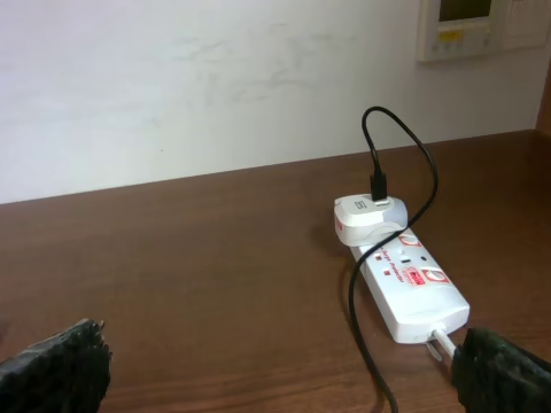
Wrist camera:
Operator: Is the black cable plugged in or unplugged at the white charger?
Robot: Plugged in
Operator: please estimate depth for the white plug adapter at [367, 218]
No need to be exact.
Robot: Approx. 363 mm.
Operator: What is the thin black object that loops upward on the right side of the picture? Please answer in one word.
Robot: Cable
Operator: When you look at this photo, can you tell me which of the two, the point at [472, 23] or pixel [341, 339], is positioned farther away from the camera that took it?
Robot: The point at [472, 23].
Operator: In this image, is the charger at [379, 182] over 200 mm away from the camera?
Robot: Yes.
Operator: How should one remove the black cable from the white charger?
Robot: Grip the cable by its connector and pull it straight out while holding the charger steady, rather than tugging on the cord.
